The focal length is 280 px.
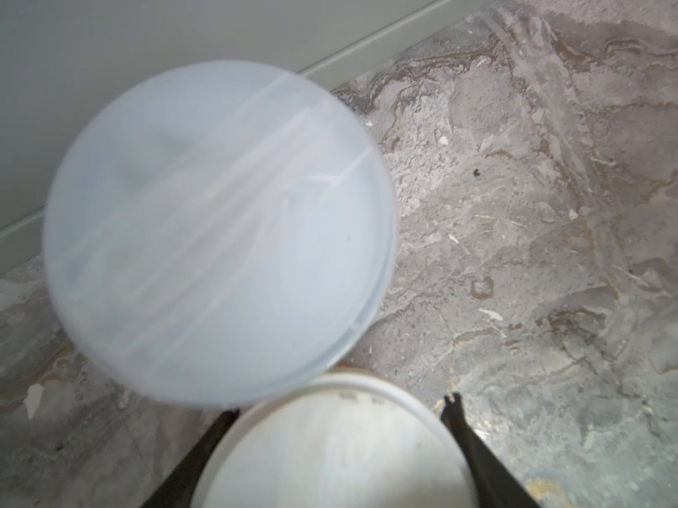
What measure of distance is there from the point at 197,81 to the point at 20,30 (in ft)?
0.191

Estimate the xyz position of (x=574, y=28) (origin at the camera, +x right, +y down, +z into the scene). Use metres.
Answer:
(0.169, -0.151, 0.212)

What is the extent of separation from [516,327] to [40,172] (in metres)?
0.223

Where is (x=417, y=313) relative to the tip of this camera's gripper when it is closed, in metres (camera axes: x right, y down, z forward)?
(0.042, -0.024, 0.055)

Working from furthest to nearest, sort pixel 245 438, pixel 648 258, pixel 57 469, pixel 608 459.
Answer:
1. pixel 648 258
2. pixel 608 459
3. pixel 57 469
4. pixel 245 438

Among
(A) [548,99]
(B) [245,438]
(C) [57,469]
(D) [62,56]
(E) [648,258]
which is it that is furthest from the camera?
(A) [548,99]

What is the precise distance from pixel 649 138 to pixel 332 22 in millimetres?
217

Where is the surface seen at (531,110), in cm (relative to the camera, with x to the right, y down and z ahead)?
(12.5, -8.7, 18.9)

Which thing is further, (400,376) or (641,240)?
(641,240)

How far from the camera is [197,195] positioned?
0.200 ft

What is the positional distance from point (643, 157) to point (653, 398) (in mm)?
138

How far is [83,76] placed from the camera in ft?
0.313

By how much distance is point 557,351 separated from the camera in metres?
0.149

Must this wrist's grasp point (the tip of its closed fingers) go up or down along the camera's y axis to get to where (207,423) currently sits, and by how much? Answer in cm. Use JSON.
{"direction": "down", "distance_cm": 1.8}

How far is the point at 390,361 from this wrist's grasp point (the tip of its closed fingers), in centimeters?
5.5

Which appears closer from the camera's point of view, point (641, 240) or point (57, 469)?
point (57, 469)

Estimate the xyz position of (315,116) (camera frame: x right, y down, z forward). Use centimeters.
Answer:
(-0.6, -3.0, 6.8)

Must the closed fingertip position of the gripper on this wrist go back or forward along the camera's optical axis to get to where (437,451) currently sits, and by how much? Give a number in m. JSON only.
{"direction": "back", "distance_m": 0.028}

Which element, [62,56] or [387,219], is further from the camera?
[62,56]

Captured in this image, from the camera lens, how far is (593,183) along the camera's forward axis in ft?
0.587

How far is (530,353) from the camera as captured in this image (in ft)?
0.485

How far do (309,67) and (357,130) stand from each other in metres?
0.110

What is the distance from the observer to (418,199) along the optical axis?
6.48 inches

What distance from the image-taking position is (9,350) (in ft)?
0.414

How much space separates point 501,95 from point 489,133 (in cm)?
3.1

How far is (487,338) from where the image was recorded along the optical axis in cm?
14.8

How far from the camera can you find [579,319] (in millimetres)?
155
